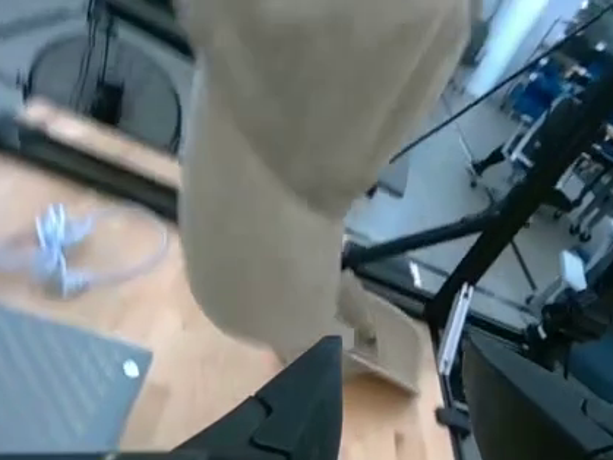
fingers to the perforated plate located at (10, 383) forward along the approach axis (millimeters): 167
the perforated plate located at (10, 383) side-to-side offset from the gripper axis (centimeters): left: 23.9
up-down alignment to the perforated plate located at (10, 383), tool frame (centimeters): down: 12.1
